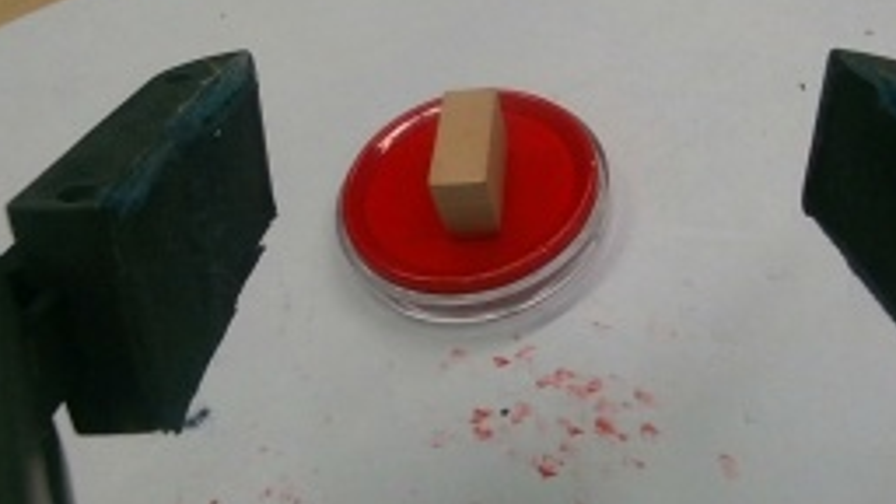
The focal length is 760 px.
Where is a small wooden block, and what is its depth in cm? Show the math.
Position in the image: (467, 166)
Edge pixels: (467, 92), (467, 236)
Span in the image = 236 - 92 = 144 px
Actual span ≈ 4.0 cm
Distance = focal length × actual span / span in the image = 760 × 4.0 / 144 = 21.1 cm
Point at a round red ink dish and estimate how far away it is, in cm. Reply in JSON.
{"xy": [453, 278], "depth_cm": 19.9}
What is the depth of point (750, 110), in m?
0.242
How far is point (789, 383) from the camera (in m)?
0.179
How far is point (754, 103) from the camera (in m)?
0.243
